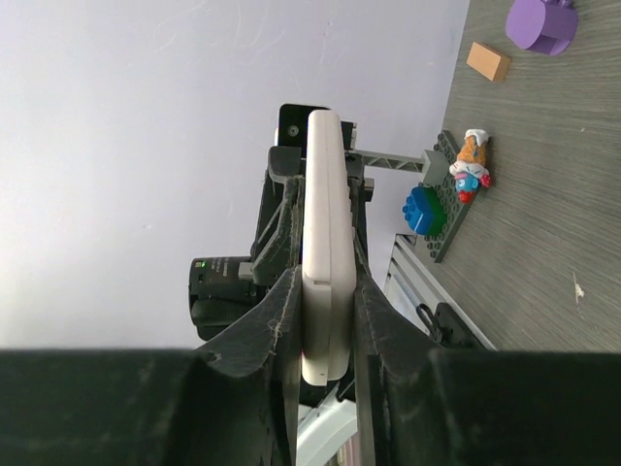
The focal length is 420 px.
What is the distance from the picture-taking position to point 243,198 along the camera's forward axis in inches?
26.15

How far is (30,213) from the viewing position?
64.7cm

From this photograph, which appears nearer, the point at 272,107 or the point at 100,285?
the point at 272,107

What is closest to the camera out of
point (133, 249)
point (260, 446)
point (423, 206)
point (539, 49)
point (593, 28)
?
point (260, 446)

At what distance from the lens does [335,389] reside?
38.9 cm

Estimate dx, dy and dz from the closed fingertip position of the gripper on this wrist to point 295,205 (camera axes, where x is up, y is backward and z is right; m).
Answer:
(0.030, -0.042, -0.013)

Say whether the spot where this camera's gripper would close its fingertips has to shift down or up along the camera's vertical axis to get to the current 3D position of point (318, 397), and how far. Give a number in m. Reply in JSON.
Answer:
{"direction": "down", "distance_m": 0.130}

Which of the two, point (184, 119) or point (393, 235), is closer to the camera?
point (184, 119)

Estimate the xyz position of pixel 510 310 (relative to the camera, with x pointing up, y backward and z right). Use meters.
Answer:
(-0.074, -0.388, 0.192)

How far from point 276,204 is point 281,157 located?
0.110 feet

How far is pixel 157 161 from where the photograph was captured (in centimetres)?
63.3

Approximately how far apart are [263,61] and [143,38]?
0.16 meters

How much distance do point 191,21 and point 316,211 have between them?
1.735ft

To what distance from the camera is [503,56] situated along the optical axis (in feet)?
1.39

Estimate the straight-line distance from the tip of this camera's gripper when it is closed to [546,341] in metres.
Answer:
0.28

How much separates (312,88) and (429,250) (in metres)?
0.29

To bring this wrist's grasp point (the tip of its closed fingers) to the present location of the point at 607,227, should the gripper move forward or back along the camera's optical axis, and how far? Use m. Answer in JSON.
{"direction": "forward", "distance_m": 0.137}

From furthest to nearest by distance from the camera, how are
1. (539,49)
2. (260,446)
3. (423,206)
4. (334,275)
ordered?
(423,206) > (539,49) > (334,275) > (260,446)

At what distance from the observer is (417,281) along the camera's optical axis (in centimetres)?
61.0

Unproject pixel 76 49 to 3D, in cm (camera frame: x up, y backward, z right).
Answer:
(24.2, -56.9, -30.7)

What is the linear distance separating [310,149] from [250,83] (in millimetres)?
464

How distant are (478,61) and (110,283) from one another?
632mm

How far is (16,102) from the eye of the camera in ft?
1.93

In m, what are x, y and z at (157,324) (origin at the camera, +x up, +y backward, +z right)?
(-0.158, -0.736, -0.261)

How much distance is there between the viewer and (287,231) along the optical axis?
0.21 meters

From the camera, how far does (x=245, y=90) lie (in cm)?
60.6

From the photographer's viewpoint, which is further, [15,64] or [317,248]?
[15,64]
